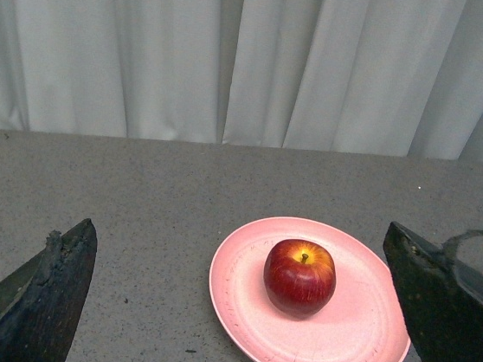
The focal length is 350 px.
Operator: Which of left or right would make the claim 'the apple isn't on the gripper's ___' the truth, judging by the camera view?
Robot: left
Operator: Nudging the apple sideways with fingers on its left side in the camera's view: away from the gripper or toward the gripper?
Robot: away from the gripper
Operator: To push the plate at pixel 357,334 off the nearer of the photo's left and right edges, which side of it do I poke, right or left?
Robot: left
